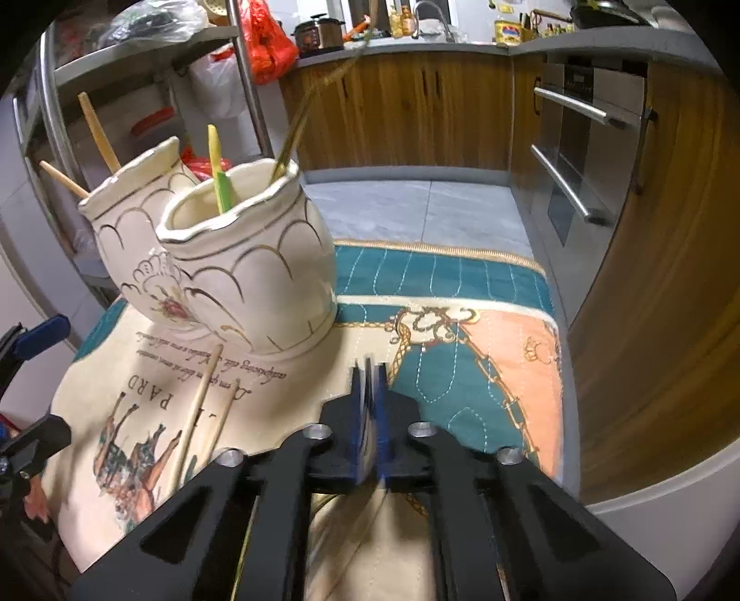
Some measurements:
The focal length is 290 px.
**How far is the spot at pixel <387, 302> from me, looking through this camera? A rough figure will do.**
Around 0.18 metres

**Can you tell me whether the spot at pixel <435, 231> or the spot at pixel <276, 312> is closer to the camera?**
The spot at pixel <276, 312>

**Which is further into the scene, the spot at pixel <397, 282> or the spot at pixel <545, 172>?**
The spot at pixel <545, 172>

**What is the distance between the camera and the spot at pixel <182, 400>? A rough figure will do.**
Around 0.15 metres

